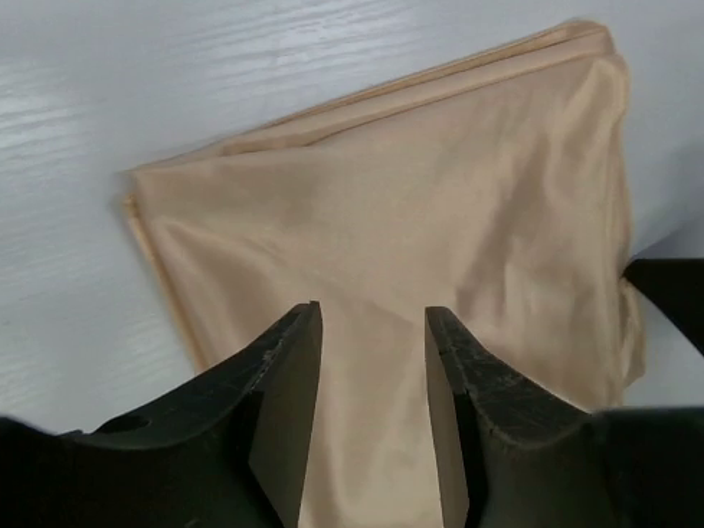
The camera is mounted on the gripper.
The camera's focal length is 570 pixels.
For this photo, is the surface at <448, 347> or the surface at <196, 311> closer to the camera?
Comparing how far the surface at <448, 347> and the surface at <196, 311> are from the camera, the nearer is the surface at <448, 347>.
In this picture, how far from the camera is the surface at <45, 23>? Measure in inches. A rough figure will do.
The picture puts the surface at <45, 23> at a depth of 8 inches.
Compared with the surface at <524, 32>, is the surface at <612, 287> closer to the camera?
no
